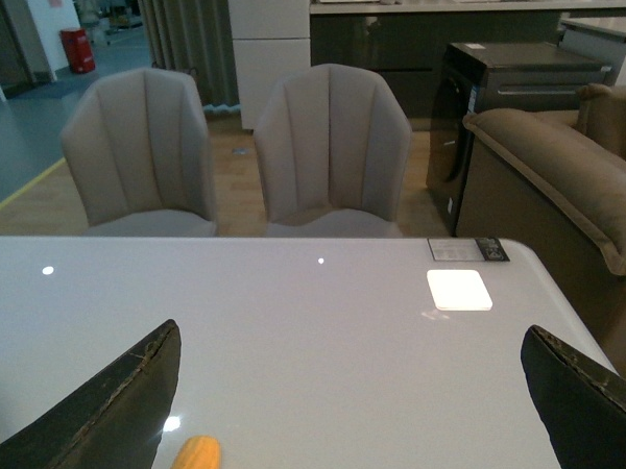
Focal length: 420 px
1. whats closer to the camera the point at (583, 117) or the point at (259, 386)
point at (259, 386)
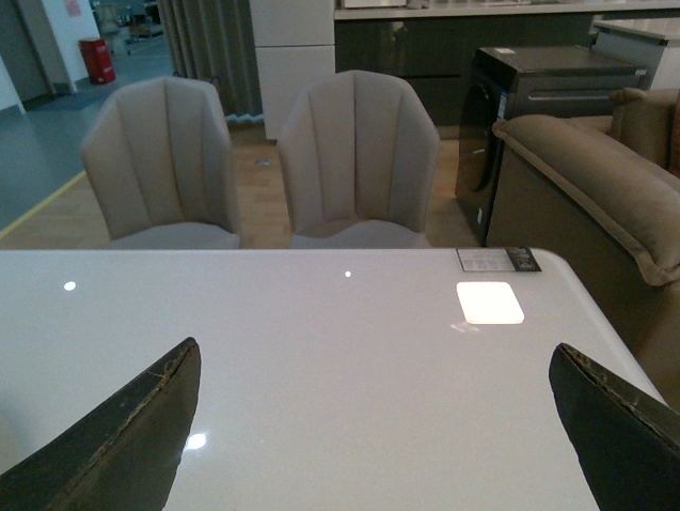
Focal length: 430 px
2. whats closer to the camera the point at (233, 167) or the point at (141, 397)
point at (141, 397)
